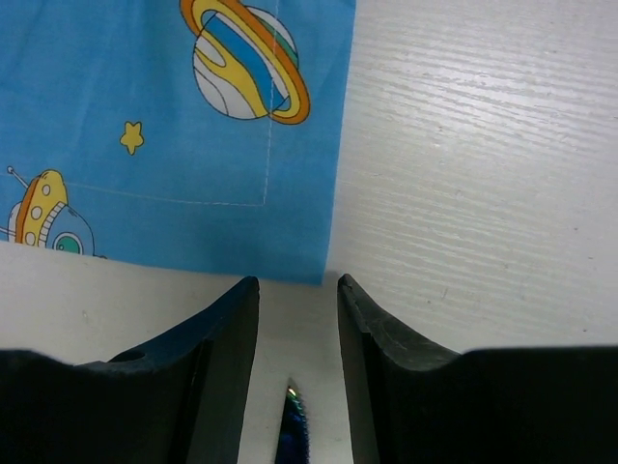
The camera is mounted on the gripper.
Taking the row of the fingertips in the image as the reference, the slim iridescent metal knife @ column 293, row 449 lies below it.
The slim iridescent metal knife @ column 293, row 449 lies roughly 7.9 centimeters from the fingertips.
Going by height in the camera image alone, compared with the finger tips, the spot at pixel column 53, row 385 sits lower.
